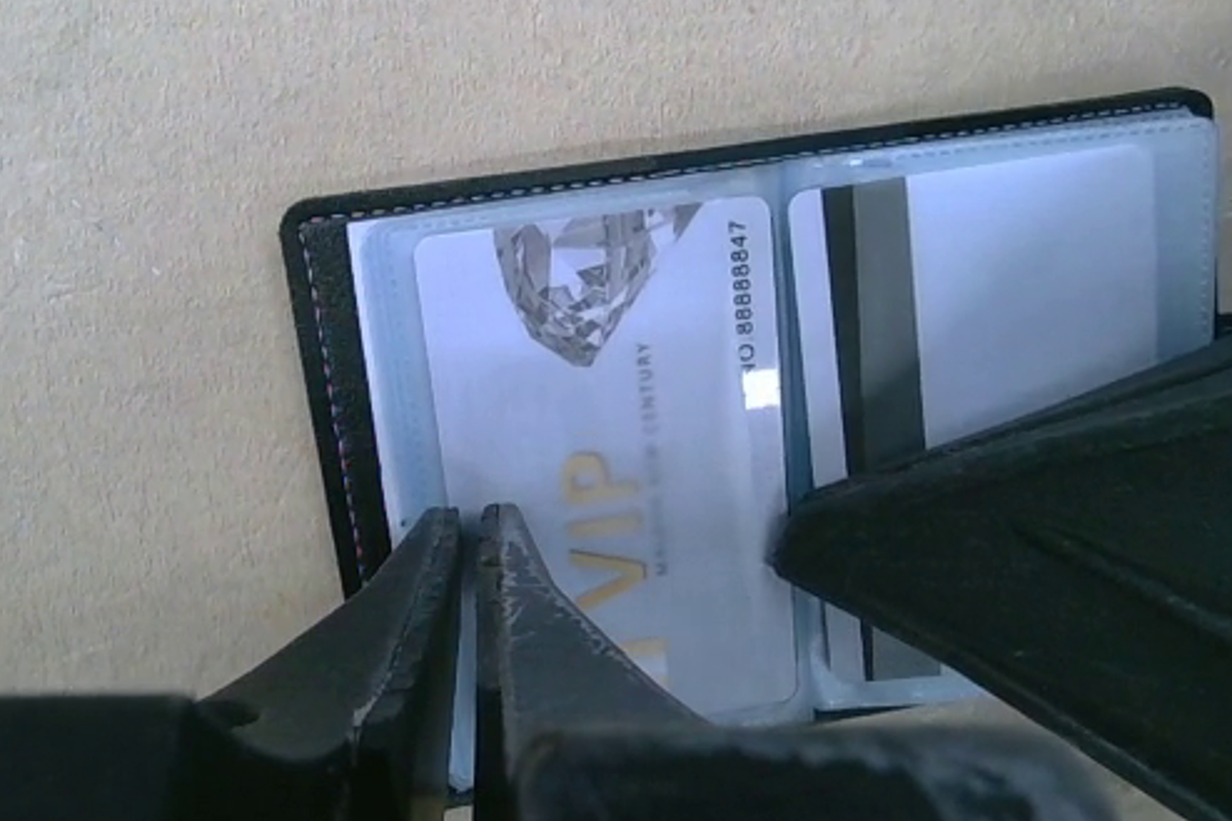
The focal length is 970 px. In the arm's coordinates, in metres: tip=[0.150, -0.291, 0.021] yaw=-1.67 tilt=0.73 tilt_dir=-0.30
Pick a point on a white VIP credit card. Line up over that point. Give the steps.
White VIP credit card: pixel (602, 345)
Spot straight below the gripper: (460, 506)
Gap right in the picture ≈ 0.020 m
Gap up in the picture ≈ 0.028 m
Picture right, in the arm's axes = (cos(yaw), sin(yaw)) = (cos(-1.67), sin(-1.67)) = (-0.099, -0.995)
Picture up, in the arm's axes = (-sin(yaw), cos(yaw)) = (0.995, -0.099)
Move = gap right · picture right + gap up · picture up = 0.020 · (-0.099, -0.995) + 0.028 · (0.995, -0.099) = (0.026, -0.023) m
New position = tip + move = (0.150, -0.291) + (0.026, -0.023) = (0.176, -0.314) m
Distance to move = √(0.026² + (-0.023)²) = 0.035 m
Lined up already (within 0.02 m)? 0.035 ≥ 0.02, so no
